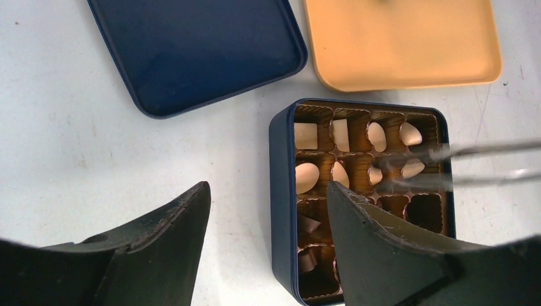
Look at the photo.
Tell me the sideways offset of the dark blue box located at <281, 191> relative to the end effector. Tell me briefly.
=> Maybe 11 mm to the right.
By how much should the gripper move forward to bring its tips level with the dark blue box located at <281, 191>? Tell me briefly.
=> Roughly 55 mm.
